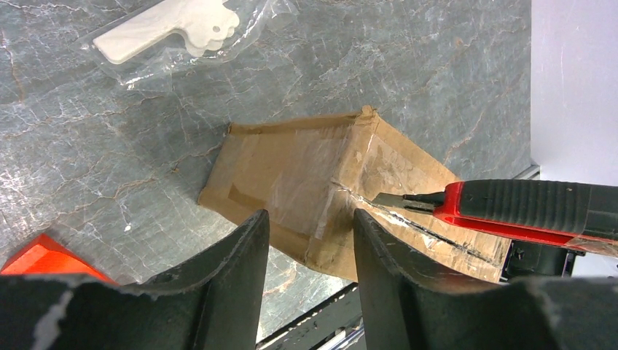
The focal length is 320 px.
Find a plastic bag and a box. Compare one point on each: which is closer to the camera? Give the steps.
Plastic bag: at (138, 49), depth ≈ 22.2 cm
Box: at (303, 168), depth ≈ 16.3 cm
Compare the depths: 16.3 < 22.2
Answer: box
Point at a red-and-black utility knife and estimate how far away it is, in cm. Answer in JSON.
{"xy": [530, 211], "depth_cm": 10.4}
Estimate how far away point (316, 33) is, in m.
0.32
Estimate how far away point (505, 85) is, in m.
0.56
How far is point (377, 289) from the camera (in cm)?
8.9
